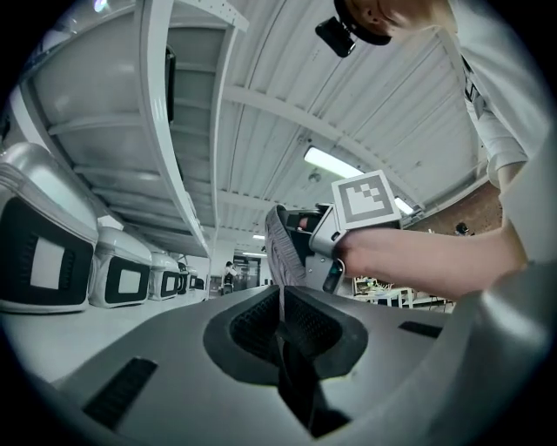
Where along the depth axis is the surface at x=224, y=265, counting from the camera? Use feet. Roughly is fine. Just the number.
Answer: 15
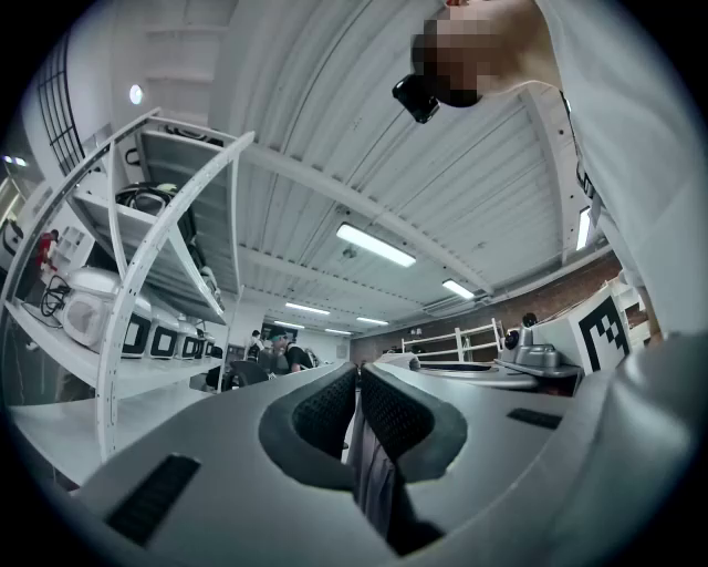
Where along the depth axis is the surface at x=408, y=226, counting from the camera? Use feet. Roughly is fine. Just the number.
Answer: 7
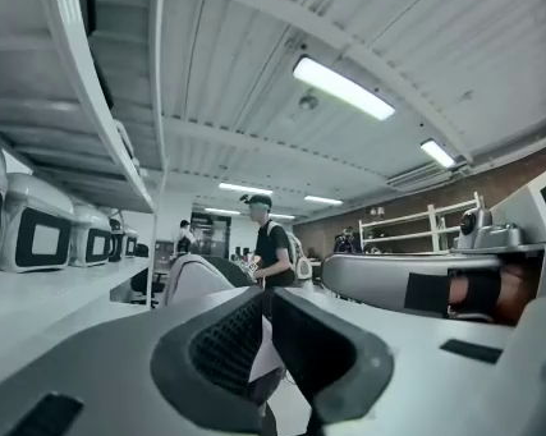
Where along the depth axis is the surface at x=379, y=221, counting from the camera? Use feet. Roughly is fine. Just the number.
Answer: 15
